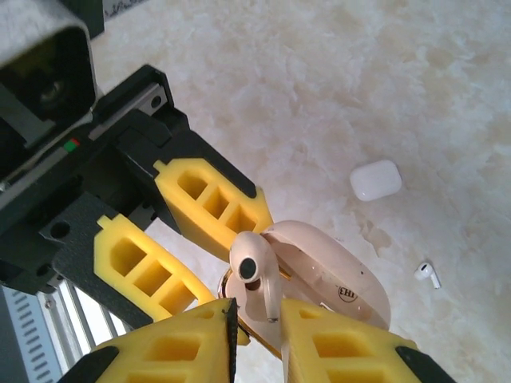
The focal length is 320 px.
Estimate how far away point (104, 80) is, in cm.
48.8
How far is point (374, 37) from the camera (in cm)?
46.4
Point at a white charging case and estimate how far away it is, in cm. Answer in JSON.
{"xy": [375, 179], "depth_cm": 38.6}
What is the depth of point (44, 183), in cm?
10.4
